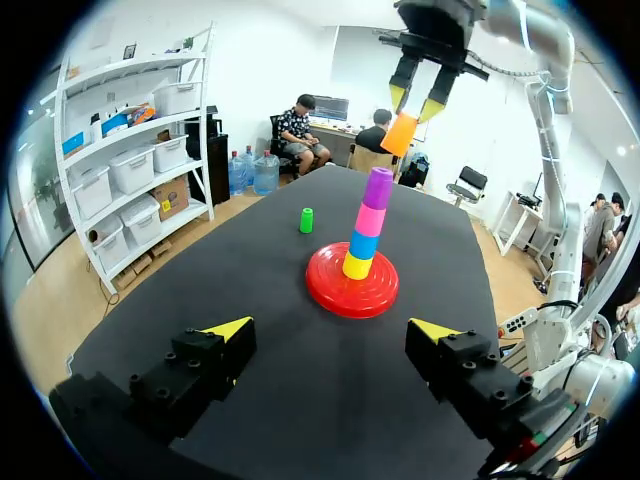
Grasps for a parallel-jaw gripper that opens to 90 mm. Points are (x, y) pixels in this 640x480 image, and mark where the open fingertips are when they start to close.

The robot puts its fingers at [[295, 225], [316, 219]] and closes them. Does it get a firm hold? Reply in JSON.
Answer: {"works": true}

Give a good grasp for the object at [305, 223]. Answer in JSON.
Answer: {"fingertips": [[296, 221], [316, 223]]}

